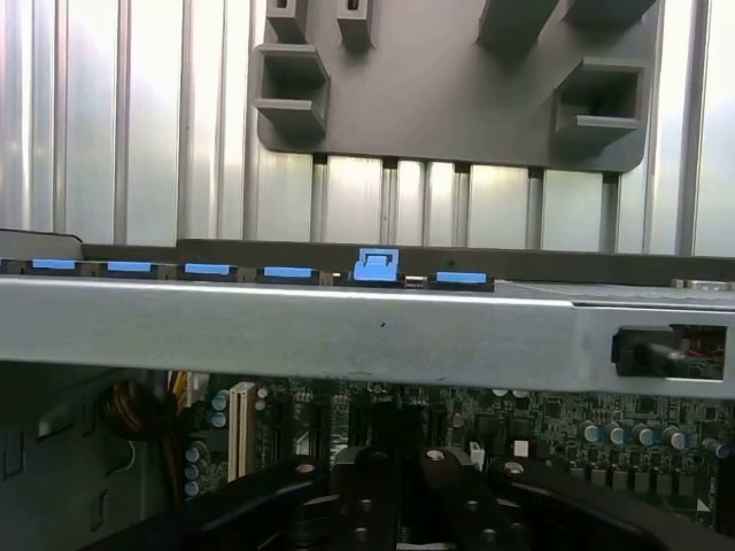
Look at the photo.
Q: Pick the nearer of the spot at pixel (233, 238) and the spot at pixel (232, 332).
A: The spot at pixel (232, 332)
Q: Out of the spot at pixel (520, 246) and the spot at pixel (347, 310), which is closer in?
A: The spot at pixel (347, 310)
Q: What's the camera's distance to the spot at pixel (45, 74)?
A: 0.259 meters
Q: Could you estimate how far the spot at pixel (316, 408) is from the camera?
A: 0.240 meters
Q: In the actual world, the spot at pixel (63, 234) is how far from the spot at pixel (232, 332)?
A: 0.215 meters
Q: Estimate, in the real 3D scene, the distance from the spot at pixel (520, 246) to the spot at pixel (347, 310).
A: 0.184 meters
